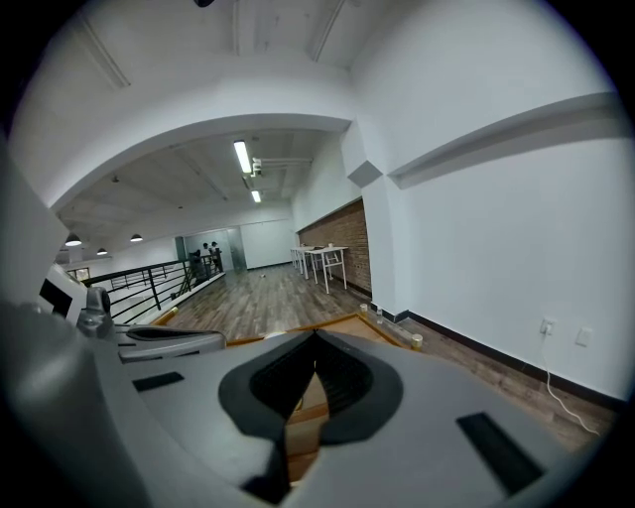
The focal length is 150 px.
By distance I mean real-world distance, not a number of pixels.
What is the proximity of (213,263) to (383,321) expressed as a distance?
573.2 centimetres

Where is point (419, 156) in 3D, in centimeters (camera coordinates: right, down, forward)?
(78.3, -75.9, 86.7)

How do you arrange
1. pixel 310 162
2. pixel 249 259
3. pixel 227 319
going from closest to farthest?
pixel 227 319 → pixel 310 162 → pixel 249 259

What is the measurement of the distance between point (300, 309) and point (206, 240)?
16.117 ft

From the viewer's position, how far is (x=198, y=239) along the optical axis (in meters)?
4.783

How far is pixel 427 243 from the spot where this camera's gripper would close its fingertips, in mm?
1432

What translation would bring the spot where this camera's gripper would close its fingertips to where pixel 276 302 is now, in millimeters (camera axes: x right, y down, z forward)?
(-659, 723, 2395)

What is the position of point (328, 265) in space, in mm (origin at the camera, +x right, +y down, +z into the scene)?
(239, 137, 2528)

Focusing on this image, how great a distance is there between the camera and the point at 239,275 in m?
5.554

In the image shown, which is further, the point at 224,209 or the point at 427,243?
the point at 224,209

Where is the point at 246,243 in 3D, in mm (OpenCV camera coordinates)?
(-2613, -529, 5451)

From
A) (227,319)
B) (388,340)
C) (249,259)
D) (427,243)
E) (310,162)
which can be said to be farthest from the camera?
(249,259)

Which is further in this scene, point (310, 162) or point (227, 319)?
point (310, 162)

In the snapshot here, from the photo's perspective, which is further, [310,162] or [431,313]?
[310,162]

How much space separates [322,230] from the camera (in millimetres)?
3645

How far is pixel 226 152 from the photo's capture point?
269.2 centimetres

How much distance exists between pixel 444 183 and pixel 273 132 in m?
2.891

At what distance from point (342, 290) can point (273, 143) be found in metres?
3.322

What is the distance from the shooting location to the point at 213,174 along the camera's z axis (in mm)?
3421

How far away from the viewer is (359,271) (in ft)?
7.593

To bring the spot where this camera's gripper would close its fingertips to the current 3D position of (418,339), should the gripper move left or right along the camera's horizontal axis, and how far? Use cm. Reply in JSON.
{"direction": "right", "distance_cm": 24.3}

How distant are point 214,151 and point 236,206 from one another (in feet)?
9.294

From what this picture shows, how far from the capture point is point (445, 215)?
0.916 m

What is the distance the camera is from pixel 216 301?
9.231 feet

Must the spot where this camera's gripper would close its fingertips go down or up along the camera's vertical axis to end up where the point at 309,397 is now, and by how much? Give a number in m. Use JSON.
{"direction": "down", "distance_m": 0.207}

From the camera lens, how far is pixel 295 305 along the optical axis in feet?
7.431

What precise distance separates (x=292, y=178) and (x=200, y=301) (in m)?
4.337
